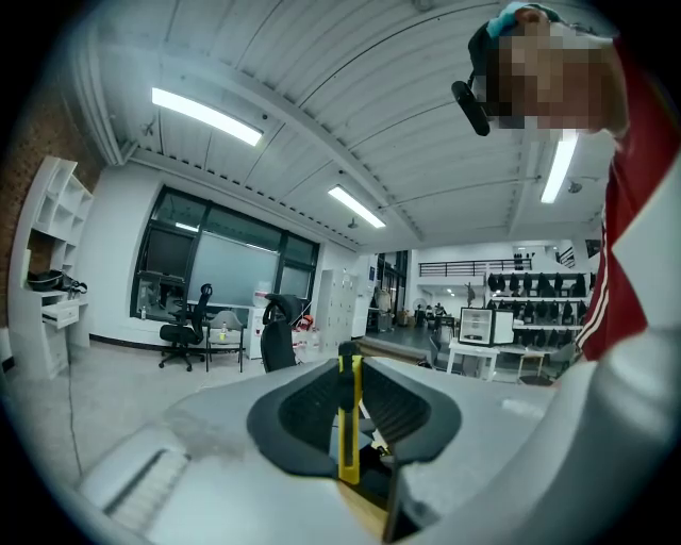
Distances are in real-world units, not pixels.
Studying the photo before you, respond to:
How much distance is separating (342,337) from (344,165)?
130.82 inches

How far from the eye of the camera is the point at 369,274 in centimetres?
492.5

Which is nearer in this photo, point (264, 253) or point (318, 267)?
point (264, 253)

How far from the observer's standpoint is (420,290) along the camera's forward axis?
17.545 ft

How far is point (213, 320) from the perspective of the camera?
6.244 feet

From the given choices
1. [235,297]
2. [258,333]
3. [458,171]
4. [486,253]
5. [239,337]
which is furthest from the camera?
[486,253]

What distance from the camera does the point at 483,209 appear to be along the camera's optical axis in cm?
205.6

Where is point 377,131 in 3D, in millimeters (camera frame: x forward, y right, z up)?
(1287, 330, 1486)

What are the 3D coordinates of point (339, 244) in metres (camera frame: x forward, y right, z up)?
(4.113, -0.121, 0.860)

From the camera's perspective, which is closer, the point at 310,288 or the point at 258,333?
the point at 258,333

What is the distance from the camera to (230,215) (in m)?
2.585

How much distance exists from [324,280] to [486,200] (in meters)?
3.404

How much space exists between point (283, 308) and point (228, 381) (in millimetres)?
1750

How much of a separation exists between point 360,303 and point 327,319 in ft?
3.603

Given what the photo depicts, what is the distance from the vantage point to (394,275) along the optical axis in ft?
16.851

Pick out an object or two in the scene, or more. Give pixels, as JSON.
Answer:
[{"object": "thin yellow knife", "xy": [349, 426]}]

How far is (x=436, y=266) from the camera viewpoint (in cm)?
487.2

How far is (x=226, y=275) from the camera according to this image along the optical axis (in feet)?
8.350
